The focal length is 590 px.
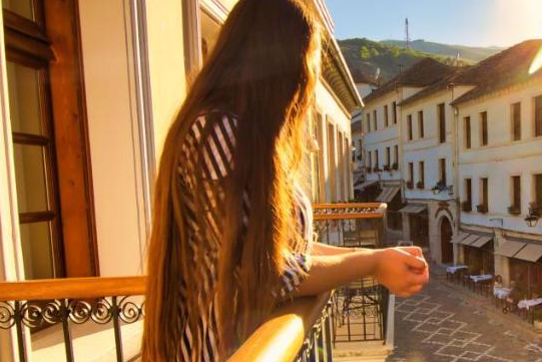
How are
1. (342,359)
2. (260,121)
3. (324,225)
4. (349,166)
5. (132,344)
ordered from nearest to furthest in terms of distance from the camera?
(260,121)
(132,344)
(342,359)
(324,225)
(349,166)

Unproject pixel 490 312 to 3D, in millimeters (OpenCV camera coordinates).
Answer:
(9718, 5839, 24361)

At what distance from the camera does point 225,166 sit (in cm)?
176

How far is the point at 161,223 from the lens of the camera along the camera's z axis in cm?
182

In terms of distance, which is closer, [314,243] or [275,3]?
[275,3]

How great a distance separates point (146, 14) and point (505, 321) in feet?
72.8

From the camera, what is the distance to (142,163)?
4.45 metres

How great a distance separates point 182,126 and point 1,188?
1.52 m

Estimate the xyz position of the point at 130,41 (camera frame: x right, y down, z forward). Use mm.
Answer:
(-903, -935, 4499)

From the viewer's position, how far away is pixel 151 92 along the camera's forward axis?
15.0 feet

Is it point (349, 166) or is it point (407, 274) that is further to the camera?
point (349, 166)

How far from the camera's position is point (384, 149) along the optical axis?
44.1 meters

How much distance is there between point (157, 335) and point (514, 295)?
24.6 metres

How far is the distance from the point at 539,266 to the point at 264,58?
2337cm

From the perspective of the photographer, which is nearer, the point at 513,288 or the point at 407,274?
the point at 407,274

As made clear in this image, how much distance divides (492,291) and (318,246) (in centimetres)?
2586

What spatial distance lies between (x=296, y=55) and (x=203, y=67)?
0.98 feet

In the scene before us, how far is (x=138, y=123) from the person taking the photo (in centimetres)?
449

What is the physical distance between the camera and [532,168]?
73.7ft

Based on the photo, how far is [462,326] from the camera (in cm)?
2270

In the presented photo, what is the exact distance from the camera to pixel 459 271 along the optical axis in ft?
97.5

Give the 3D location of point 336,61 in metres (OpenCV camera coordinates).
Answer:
(1.74, -2.98, 15.22)

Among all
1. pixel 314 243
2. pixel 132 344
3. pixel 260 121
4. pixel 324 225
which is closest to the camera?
pixel 260 121
